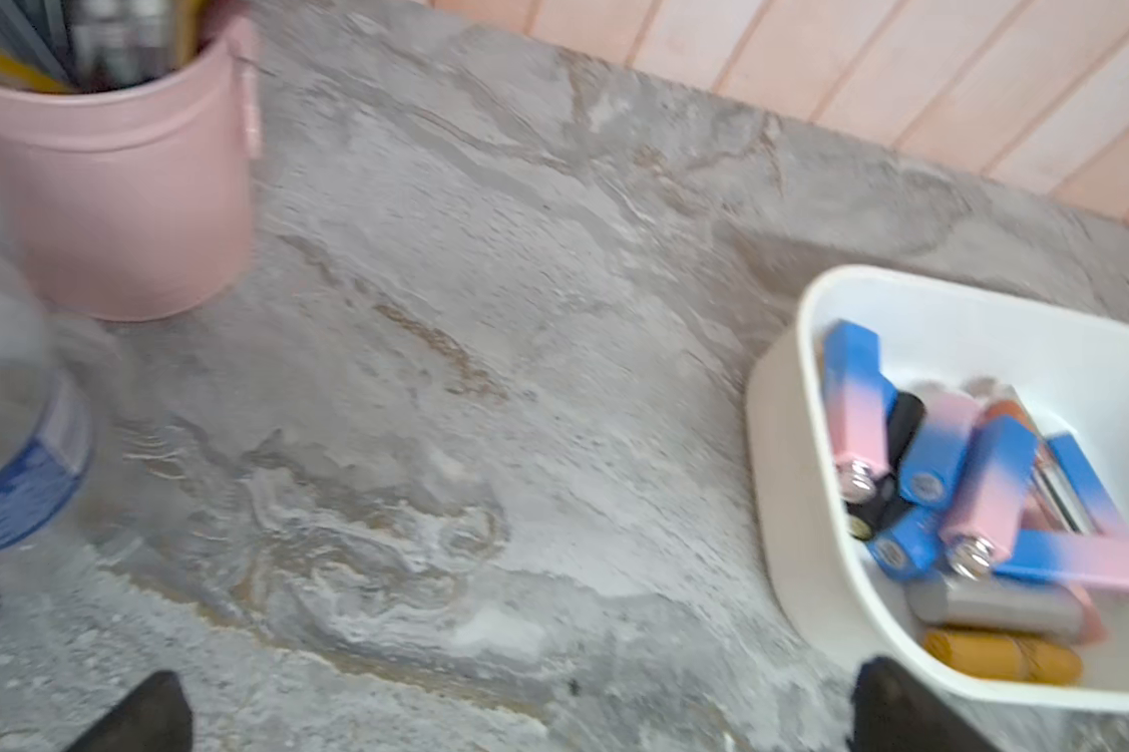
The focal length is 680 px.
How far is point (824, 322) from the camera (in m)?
0.32
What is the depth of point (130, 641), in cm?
22.0
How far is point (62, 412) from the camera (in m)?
0.18
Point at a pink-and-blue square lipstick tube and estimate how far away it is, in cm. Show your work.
Position in the image: (856, 389)
Edge pixels: (854, 497), (858, 325)
Apparent size = sqrt((858 - 854)^2 + (497 - 325)^2) = 172 px
Actual size: about 7.9 cm
Depth = focal length * actual size / apparent size = 680 * 7.9 / 172 = 31.2 cm
